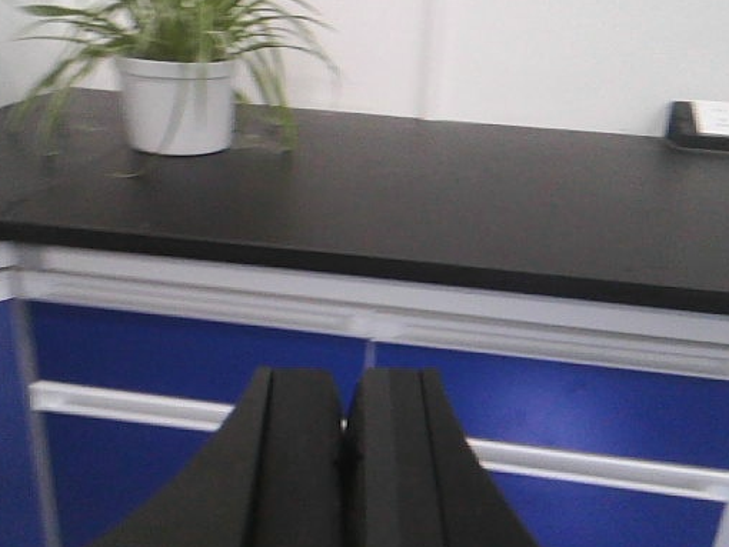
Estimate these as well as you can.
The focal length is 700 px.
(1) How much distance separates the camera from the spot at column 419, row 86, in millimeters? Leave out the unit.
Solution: 1316
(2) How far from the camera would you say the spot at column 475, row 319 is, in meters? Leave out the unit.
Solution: 0.725
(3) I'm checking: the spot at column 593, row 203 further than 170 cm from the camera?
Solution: no
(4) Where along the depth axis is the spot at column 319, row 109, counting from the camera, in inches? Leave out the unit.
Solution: 53.0
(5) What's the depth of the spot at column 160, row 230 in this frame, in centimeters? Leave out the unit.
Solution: 72.2
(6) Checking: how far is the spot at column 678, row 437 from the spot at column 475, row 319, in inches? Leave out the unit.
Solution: 10.0
